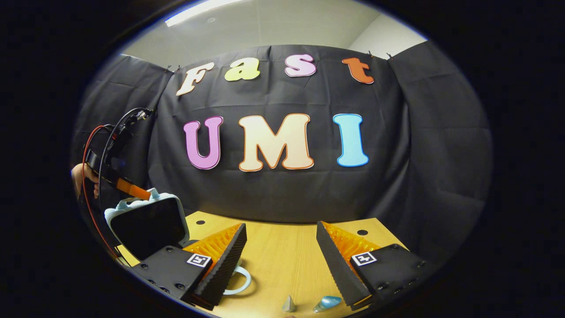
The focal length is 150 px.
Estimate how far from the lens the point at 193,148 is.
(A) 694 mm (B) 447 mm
(A) 694 mm
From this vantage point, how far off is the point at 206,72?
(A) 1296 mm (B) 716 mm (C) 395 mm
(B) 716 mm
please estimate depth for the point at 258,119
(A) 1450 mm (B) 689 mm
(B) 689 mm
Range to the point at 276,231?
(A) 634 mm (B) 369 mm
(A) 634 mm
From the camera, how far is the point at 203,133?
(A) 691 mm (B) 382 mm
(A) 691 mm
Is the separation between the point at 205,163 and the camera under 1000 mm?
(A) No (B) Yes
(B) Yes
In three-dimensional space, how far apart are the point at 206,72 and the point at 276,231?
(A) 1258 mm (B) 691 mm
(A) 1258 mm
